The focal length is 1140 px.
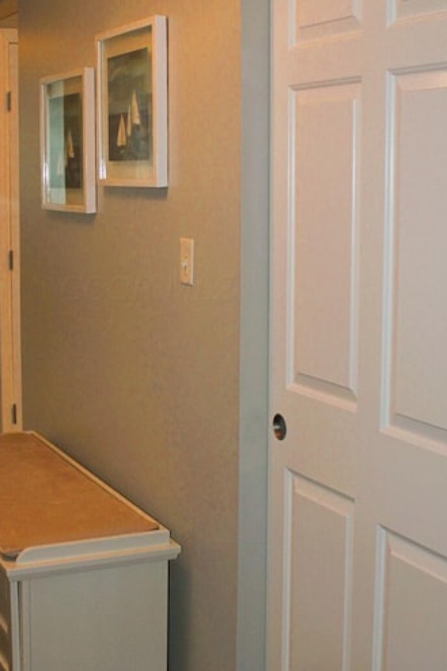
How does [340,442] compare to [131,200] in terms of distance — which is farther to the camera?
[131,200]

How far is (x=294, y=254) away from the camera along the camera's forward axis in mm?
2636

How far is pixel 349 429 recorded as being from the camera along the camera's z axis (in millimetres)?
2458

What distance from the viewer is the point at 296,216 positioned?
103 inches

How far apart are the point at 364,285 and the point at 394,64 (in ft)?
1.45

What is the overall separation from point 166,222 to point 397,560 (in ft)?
3.93

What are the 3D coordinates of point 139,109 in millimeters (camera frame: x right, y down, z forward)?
(-234, -630, 3147)

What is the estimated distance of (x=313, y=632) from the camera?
2658mm

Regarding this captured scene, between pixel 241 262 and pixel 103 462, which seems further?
pixel 103 462

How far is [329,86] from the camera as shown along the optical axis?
245cm

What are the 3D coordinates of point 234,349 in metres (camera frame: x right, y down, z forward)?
(0.03, 0.03, 2.76)

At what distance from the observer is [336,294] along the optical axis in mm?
2479

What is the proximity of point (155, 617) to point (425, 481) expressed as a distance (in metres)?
1.13

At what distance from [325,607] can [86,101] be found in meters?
1.77

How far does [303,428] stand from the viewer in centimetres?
263

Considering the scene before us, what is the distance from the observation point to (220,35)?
2.72m

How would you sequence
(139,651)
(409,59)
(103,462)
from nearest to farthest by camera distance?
(409,59) → (139,651) → (103,462)

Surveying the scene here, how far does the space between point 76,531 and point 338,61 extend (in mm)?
1396

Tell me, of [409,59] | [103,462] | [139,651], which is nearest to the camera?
[409,59]

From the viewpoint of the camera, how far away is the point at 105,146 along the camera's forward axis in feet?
11.2

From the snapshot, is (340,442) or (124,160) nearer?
(340,442)

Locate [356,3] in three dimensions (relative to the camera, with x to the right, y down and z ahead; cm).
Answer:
(27, -68, 234)

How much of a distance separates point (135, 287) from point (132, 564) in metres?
0.81
